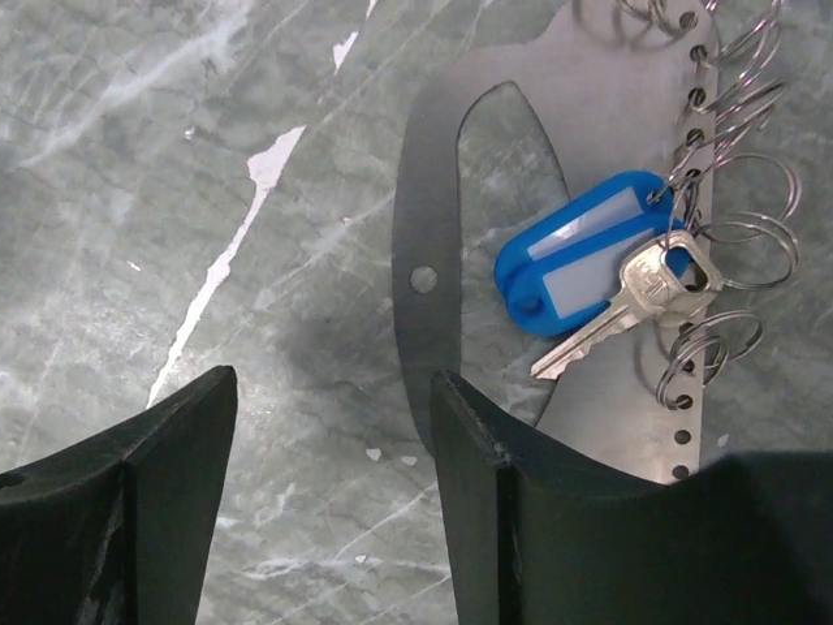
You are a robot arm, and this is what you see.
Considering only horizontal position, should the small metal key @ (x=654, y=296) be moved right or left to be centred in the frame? left
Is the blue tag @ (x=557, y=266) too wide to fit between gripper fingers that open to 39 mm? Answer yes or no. No
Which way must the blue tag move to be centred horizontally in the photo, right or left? left
